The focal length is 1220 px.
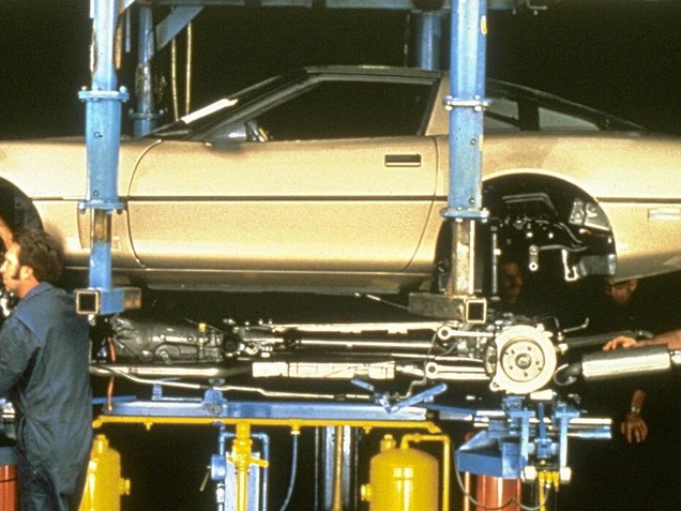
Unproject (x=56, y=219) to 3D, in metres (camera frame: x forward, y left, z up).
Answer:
(6.08, 1.43, 0.18)

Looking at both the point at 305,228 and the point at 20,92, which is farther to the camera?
the point at 20,92

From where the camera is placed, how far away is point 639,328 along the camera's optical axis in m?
7.49

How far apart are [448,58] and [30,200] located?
3.30 metres

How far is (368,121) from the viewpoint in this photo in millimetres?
6331

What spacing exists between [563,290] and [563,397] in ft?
2.60

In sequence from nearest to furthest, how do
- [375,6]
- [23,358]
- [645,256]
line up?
[23,358], [645,256], [375,6]

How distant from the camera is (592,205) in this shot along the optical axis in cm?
615

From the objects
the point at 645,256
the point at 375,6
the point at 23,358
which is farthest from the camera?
the point at 375,6

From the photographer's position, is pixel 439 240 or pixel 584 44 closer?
pixel 439 240

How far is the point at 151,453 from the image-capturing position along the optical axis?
840 centimetres

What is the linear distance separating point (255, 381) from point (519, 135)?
2.03 m

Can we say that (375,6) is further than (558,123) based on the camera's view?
Yes

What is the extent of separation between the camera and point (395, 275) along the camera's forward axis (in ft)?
19.9

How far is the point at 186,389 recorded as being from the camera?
7.34 metres

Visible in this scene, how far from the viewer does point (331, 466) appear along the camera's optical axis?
6456 mm

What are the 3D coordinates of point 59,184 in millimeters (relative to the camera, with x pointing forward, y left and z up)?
(6087, 1412, 355)

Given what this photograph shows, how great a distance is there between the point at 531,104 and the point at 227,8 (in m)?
3.47

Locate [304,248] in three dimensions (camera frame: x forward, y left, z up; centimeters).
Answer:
(601, 18, 4)

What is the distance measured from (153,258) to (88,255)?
1.12 feet

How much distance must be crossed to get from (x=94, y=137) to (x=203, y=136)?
875 mm

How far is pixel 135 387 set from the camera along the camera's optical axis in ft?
23.0

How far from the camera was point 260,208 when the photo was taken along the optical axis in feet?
19.7
